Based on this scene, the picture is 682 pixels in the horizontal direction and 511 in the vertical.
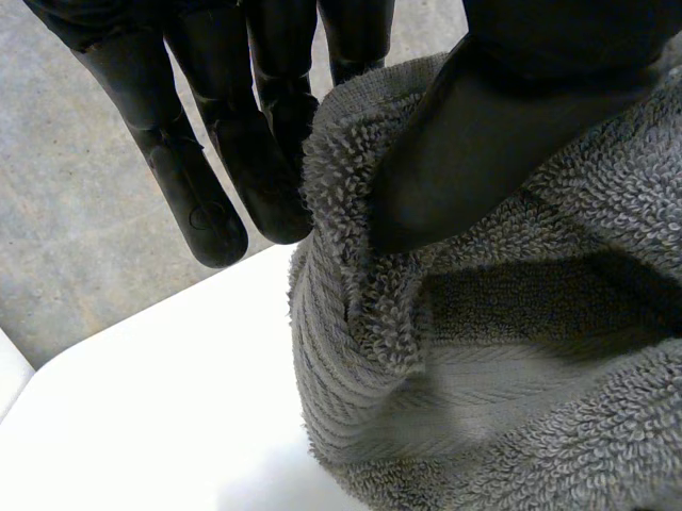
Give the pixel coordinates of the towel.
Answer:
[512, 351]

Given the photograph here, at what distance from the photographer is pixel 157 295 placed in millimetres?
595

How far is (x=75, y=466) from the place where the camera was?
36.1 cm

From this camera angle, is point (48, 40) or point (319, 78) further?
point (319, 78)

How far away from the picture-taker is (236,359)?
0.43m

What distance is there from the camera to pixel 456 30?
2.198 feet

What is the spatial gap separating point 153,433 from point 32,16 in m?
0.49

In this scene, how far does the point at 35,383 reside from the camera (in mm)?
505

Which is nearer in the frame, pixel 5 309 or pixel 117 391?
pixel 117 391

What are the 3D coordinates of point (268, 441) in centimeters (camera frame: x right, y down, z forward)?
(-5.8, 14.4, 32.8)

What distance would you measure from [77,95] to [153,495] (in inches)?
18.36

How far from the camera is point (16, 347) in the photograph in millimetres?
538

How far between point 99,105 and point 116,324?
0.29 metres

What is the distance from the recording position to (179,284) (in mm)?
602

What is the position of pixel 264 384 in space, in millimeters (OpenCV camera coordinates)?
(-71, 115, 382)

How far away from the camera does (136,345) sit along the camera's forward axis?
508 millimetres

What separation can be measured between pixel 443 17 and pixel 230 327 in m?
0.57

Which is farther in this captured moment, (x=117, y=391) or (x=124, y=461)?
(x=117, y=391)
